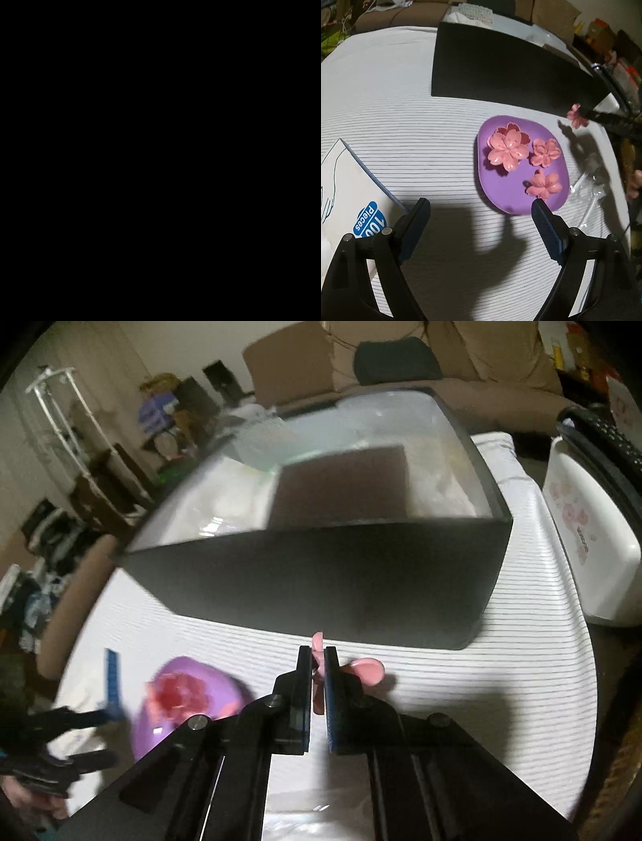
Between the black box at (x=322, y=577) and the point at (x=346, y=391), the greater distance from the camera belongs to the point at (x=346, y=391).
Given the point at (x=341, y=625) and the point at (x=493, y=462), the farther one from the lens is the point at (x=493, y=462).
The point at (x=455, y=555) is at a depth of 0.086m.
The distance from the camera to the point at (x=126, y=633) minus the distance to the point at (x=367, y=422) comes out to 0.049m.
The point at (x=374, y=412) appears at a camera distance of 0.244m.
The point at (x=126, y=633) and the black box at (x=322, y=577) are 0.366m apart.
